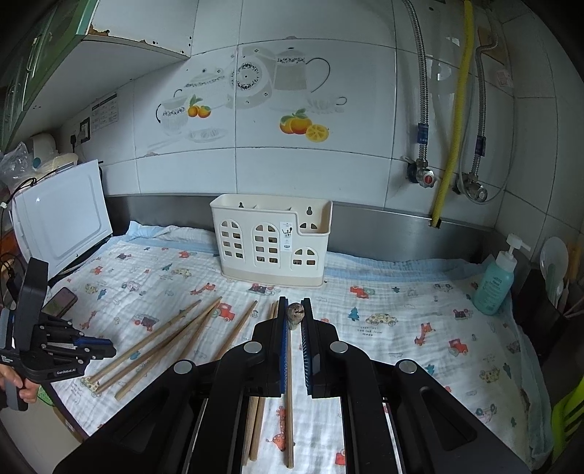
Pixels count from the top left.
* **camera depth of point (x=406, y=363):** 0.063 m
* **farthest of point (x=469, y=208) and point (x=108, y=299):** point (x=469, y=208)
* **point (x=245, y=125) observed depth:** 0.420 m
